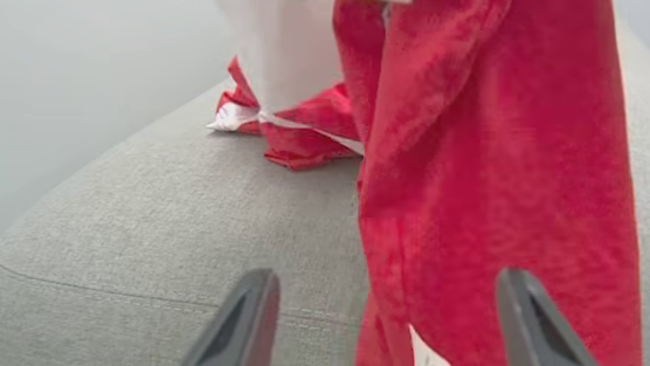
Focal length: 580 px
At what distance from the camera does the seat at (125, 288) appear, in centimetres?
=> About 33.6 cm from the camera.
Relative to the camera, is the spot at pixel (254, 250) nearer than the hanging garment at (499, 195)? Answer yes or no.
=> no
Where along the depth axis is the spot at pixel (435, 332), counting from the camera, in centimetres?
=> 21.9 cm or so.
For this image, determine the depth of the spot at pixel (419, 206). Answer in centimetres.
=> About 22.4 cm from the camera.
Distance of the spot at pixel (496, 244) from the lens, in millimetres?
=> The spot at pixel (496, 244) sits about 209 mm away.
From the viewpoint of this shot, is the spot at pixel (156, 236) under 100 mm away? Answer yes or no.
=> no
